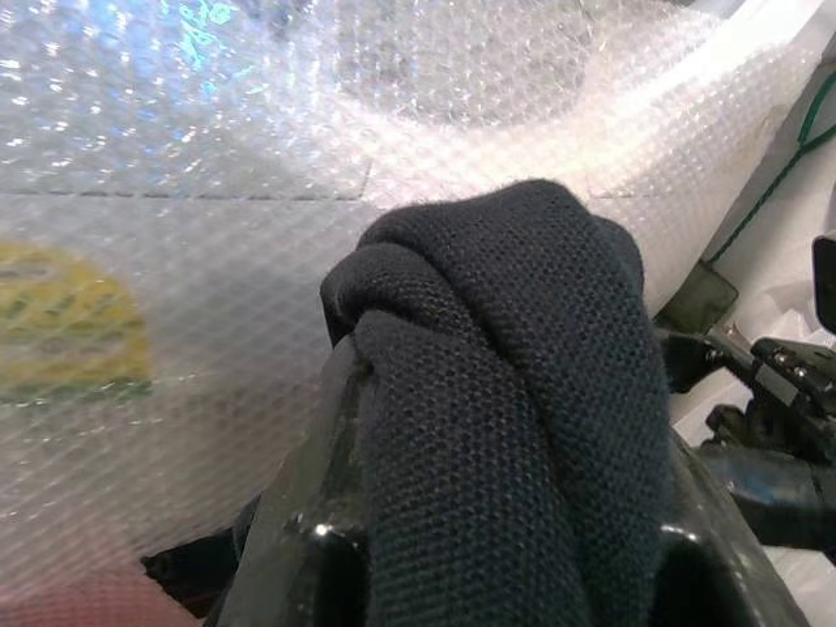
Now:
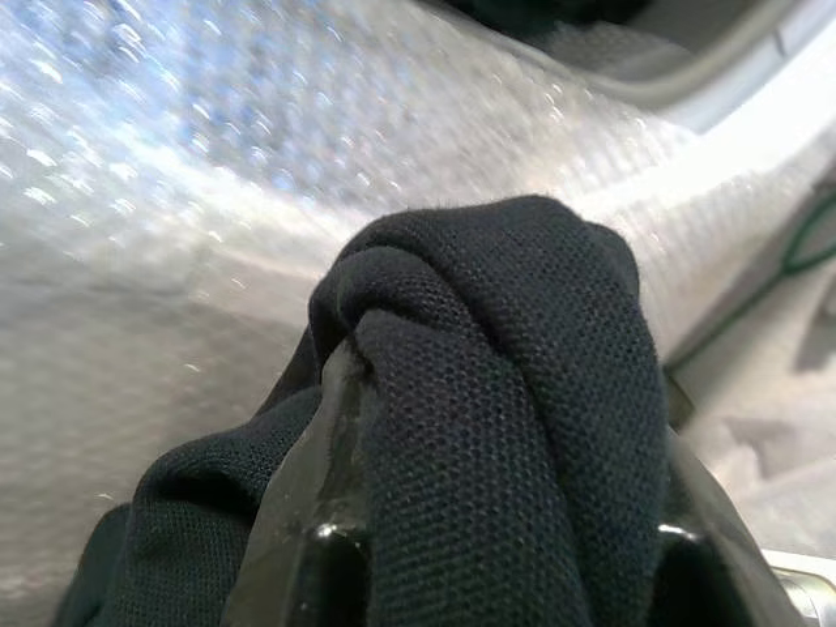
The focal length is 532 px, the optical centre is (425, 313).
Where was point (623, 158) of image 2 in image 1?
[666, 48]
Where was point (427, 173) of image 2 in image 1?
[521, 78]
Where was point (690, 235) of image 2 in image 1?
[726, 109]
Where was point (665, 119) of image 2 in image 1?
[696, 9]
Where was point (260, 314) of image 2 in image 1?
hidden
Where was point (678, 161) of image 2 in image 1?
[709, 44]
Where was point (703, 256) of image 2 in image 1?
[739, 129]
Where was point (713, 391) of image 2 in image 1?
[753, 270]
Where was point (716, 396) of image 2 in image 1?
[757, 274]
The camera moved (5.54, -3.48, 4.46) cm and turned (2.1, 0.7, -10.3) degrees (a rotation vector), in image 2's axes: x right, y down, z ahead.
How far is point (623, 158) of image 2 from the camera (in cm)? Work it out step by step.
Same point in image 1: (666, 48)
Lens distortion: small
Corrected for the turn = (666, 48) rotated by (-2.1, -0.7, 10.3) degrees = (695, 119)
Parallax in x = 695 - 623 = 72 px
Pixels from centre = 695 - 425 = 270 px
Depth = (focal length × move right - pixels from centre × move ahead) / parallax = (532 × 5.54 - 270 × 4.46) / 72 = (2947.28 - 1204.2) / 72 = 1743.08 / 72 = 24.2 cm
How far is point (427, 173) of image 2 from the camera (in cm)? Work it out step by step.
Same point in image 1: (521, 78)
Lens distortion: small
Corrected for the turn = (521, 78) rotated by (-2.1, -0.7, 10.3) degrees = (551, 121)
Parallax in x = 551 - 427 = 124 px
Pixels from centre = 551 - 425 = 126 px
Depth = (focal length × move right - pixels from centre × move ahead) / parallax = (532 × 5.54 - 126 × 4.46) / 124 = (2947.28 - 561.96) / 124 = 2385.32 / 124 = 19.2 cm
